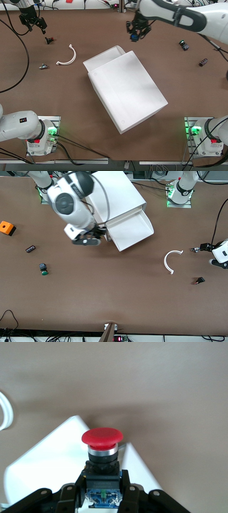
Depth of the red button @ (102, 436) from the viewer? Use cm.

12.4 centimeters

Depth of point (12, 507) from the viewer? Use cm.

9.4 centimeters

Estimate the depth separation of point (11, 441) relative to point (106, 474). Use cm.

40.3 centimeters

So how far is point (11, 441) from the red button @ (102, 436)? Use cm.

56.5 centimeters

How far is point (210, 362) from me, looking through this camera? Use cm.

34.4 centimeters

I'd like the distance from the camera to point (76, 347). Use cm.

38.6 centimeters

